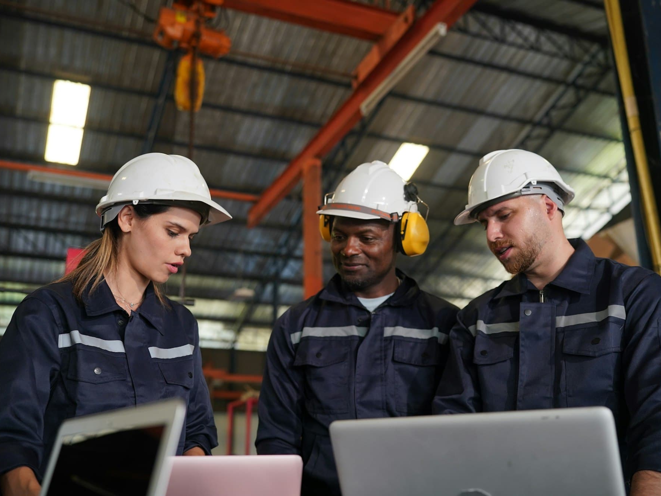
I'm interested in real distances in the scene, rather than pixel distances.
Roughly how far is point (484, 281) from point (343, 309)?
58.8 feet

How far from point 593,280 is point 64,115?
12.4 m

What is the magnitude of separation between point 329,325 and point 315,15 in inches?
185

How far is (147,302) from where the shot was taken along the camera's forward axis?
276 centimetres

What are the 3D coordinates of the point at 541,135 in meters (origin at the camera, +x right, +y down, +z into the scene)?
(5.08, -2.71, 16.15)

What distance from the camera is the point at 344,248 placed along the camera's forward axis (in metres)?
3.58

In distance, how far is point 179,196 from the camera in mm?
2735

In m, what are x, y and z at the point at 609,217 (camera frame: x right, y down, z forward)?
(7.90, -0.87, 18.92)

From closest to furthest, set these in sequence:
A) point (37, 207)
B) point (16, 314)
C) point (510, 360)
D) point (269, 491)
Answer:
1. point (269, 491)
2. point (16, 314)
3. point (510, 360)
4. point (37, 207)

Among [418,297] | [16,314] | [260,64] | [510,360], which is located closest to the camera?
[16,314]

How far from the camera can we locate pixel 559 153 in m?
16.8

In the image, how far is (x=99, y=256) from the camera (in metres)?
2.70

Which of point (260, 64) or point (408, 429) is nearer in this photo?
point (408, 429)

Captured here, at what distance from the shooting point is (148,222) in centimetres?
271

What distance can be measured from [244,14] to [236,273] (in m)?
9.65

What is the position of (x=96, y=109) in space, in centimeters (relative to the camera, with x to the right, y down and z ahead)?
(-462, -273, 1334)

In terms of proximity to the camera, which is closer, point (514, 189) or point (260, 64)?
point (514, 189)

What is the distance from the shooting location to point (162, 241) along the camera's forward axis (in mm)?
2687

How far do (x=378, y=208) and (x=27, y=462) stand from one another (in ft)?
7.05

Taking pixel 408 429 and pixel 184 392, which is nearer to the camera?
pixel 408 429

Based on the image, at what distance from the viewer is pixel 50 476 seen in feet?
4.79

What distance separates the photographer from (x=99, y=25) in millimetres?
9801

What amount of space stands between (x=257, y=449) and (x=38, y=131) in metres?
12.4
